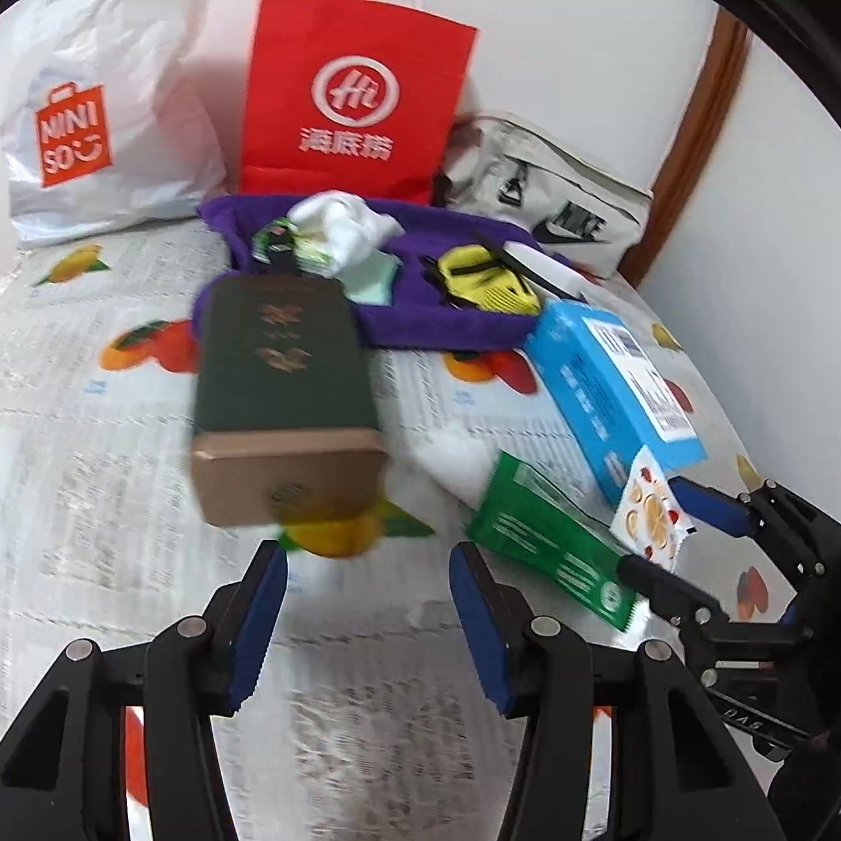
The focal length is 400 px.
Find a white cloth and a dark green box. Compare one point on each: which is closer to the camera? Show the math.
White cloth: pixel (346, 224), depth ≈ 24.2 cm
Dark green box: pixel (281, 382), depth ≈ 15.8 cm
Compare the depths: 15.8 < 24.2
Closer to the camera: dark green box
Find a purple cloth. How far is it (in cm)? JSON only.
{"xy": [438, 311], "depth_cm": 25.6}
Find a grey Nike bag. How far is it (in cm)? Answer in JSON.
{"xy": [556, 207], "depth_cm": 39.9}
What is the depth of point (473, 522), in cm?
19.1
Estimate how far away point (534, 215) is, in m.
0.41
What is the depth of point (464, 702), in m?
0.15
